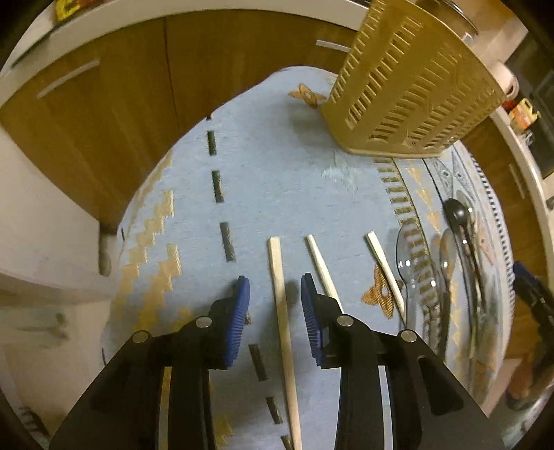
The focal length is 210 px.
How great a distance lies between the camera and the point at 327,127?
7.24 inches

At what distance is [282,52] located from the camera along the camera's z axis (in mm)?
254

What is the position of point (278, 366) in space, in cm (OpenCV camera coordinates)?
(0.1, 8.7, 11.5)

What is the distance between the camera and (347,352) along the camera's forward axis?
6.6cm

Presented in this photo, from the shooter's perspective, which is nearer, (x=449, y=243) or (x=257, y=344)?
(x=257, y=344)

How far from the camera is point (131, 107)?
26.3cm

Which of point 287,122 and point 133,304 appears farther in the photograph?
point 287,122

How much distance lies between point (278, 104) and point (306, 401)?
25.1cm

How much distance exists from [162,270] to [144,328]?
0.041 metres

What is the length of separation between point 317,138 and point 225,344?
0.173 metres

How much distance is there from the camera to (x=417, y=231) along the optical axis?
6.63 inches

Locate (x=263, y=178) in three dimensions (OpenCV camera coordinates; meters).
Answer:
(-0.010, -0.038, 0.153)

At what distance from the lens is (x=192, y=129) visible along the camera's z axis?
0.513 ft

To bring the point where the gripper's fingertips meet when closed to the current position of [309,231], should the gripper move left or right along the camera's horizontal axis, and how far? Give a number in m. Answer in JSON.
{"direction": "right", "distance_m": 0.022}

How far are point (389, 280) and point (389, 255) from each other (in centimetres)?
2.1

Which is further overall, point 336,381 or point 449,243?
point 449,243

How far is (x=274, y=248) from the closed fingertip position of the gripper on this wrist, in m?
0.024

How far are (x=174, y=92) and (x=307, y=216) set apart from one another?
0.324 meters

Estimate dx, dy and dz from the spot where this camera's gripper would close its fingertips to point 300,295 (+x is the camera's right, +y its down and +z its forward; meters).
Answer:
(0.015, 0.007, 0.002)

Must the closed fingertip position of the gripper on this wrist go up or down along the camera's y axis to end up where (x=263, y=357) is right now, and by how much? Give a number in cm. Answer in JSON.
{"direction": "down", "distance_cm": 4.5}

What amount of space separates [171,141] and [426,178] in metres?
0.456

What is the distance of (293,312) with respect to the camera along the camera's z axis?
128 millimetres

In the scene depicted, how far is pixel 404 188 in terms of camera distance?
0.181m

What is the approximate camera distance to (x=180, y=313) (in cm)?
11.4

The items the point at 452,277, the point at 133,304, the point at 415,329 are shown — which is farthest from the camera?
the point at 452,277

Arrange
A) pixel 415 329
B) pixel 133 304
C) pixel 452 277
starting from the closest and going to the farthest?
1. pixel 133 304
2. pixel 415 329
3. pixel 452 277

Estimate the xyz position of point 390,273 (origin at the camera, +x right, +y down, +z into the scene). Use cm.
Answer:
(8.9, 3.5, 14.7)
